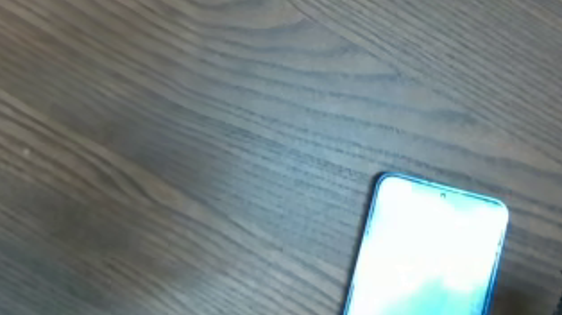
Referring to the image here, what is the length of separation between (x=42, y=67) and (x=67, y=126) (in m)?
0.04

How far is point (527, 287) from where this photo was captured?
369mm

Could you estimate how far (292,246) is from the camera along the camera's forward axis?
0.34 metres

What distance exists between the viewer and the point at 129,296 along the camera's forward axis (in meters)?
0.32

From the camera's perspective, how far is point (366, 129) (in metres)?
0.35

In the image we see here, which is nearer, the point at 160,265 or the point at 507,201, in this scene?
the point at 160,265

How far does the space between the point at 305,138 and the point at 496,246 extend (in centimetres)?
13.0

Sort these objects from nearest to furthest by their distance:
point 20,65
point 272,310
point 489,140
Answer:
1. point 20,65
2. point 272,310
3. point 489,140

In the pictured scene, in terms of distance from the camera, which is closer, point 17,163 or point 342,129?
point 17,163

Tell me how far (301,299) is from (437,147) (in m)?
0.12

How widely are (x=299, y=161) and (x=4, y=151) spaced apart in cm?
16.6

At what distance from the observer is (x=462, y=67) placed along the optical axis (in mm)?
359

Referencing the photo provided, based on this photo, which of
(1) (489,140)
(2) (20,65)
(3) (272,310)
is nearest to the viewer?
(2) (20,65)

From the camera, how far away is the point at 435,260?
1.148 ft

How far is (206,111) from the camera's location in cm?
33.0

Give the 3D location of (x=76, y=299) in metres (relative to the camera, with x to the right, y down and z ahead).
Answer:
(-0.114, 0.079, 0.318)

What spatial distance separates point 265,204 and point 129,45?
12.0 cm

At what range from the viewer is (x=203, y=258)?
13.04 inches

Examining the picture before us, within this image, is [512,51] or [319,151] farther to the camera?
[512,51]

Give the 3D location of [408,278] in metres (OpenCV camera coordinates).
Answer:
(0.073, 0.069, 0.348)

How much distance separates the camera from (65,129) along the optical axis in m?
0.32

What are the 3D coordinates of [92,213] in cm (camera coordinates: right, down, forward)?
(-10.6, 3.2, 31.9)

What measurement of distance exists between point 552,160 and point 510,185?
1.22 inches
